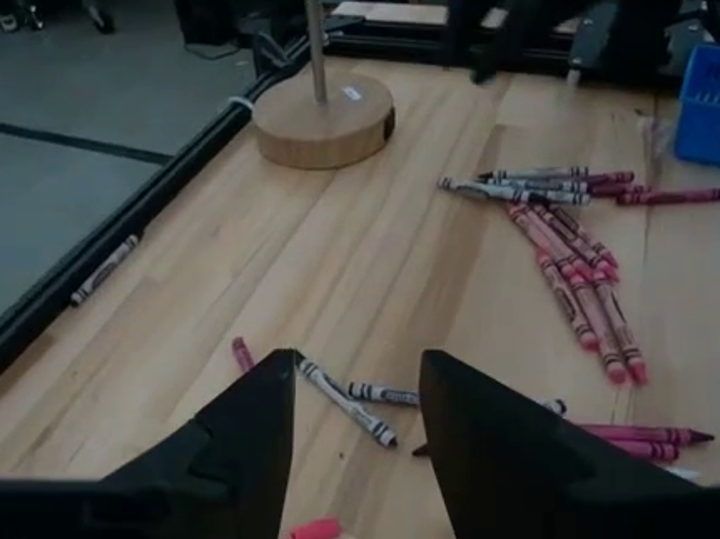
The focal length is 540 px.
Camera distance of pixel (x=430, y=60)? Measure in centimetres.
Maybe 66 cm.

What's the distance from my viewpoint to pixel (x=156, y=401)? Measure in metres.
0.33 m, roughly.

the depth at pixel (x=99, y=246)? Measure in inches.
I'd say 16 in.

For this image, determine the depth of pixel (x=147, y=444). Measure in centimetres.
It's 31 cm away.

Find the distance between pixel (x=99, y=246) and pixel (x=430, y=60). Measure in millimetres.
Around 442 mm, point to point.

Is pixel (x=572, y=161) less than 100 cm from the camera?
yes

